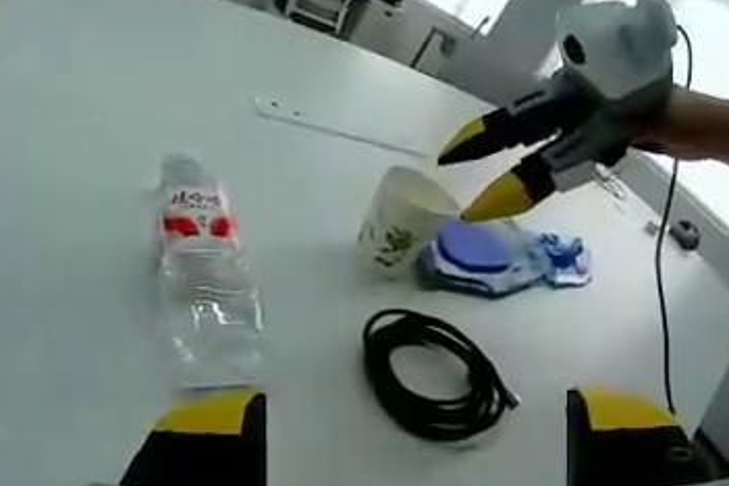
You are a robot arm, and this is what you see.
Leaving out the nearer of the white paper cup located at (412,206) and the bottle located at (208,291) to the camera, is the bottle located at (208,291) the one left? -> No.
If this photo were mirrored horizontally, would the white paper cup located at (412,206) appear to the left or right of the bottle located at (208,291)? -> Left.
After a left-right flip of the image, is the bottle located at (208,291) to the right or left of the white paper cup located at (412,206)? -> Right.
